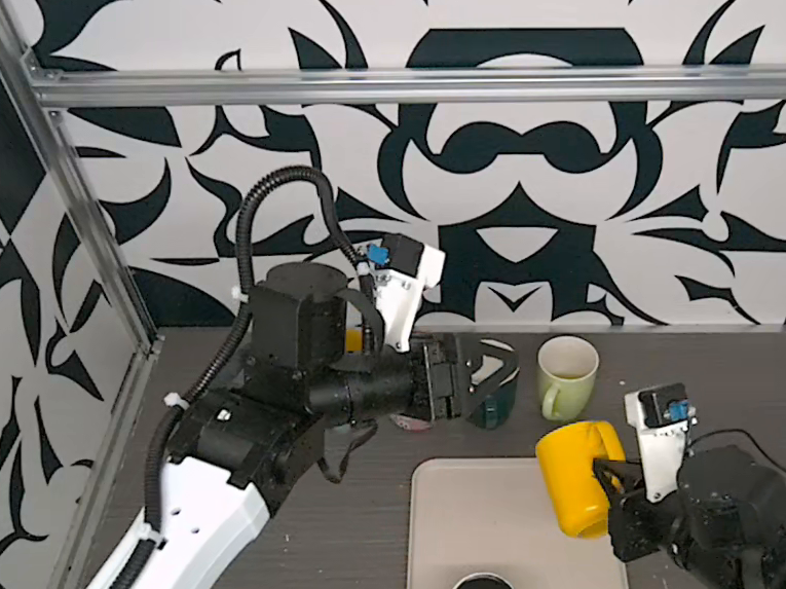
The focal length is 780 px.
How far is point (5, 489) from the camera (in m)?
0.932
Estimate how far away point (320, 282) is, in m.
0.540
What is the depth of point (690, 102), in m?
0.991
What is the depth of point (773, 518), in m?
0.520
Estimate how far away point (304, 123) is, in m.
1.008
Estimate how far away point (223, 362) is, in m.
0.555
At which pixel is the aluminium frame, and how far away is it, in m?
(43, 88), 0.949 m
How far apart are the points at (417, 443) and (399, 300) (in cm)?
49.5
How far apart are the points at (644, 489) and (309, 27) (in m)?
0.675
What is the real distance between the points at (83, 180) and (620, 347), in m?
0.825
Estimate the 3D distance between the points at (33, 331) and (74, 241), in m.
0.182
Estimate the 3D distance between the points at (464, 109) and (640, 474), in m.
0.595
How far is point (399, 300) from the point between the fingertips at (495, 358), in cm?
11.0
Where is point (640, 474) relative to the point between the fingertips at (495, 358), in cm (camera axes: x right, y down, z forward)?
11.8, 9.9, -5.4
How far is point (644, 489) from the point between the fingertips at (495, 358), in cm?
17.3
